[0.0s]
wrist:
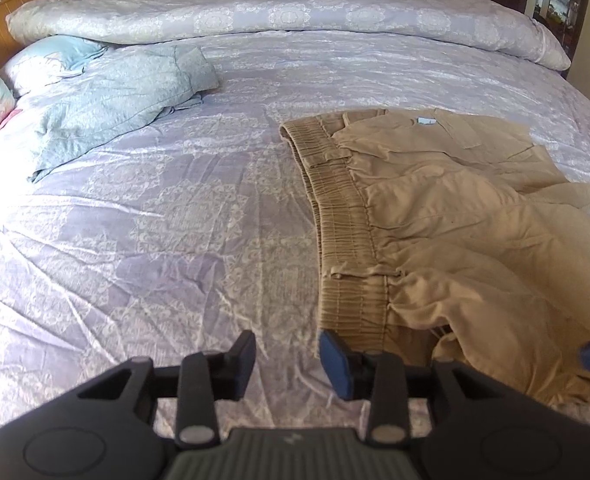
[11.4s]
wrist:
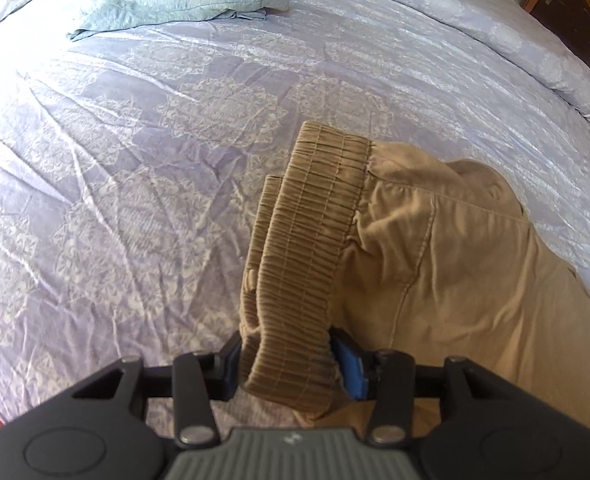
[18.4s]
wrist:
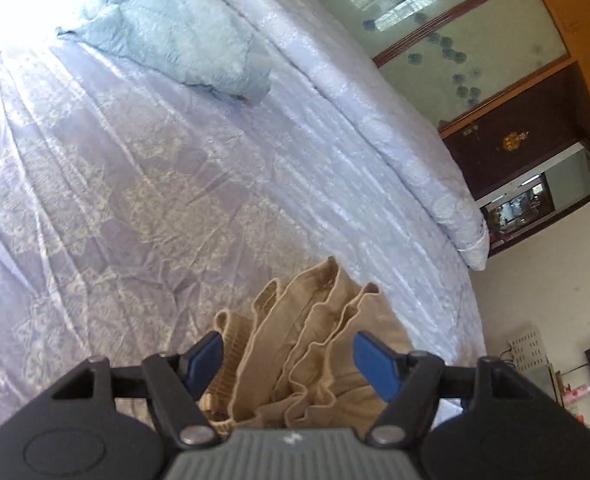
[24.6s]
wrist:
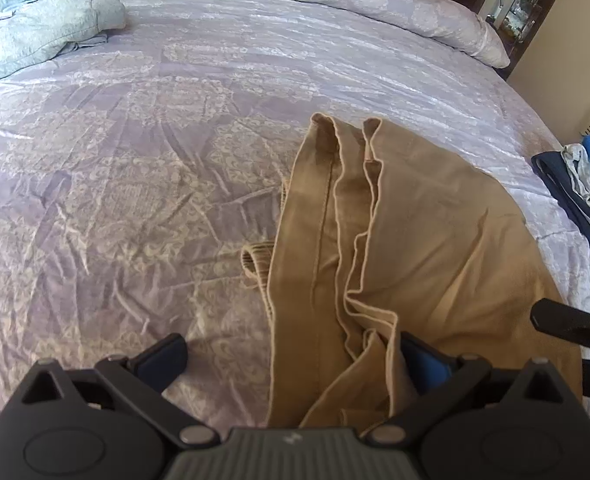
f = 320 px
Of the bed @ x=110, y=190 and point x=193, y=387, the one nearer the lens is point x=193, y=387.
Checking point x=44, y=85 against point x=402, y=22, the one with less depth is point x=44, y=85.
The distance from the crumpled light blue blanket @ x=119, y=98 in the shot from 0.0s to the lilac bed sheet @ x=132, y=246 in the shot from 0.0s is 25.4 cm.
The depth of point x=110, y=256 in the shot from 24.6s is 15.5 cm.
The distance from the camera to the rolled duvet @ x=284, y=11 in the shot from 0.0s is 65.9 cm.
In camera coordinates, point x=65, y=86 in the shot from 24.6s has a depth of 24.6 cm.
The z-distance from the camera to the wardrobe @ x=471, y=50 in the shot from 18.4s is 169.8 cm.
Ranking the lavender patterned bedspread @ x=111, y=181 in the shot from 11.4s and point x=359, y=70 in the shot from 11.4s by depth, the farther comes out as point x=359, y=70 in the shot from 11.4s.
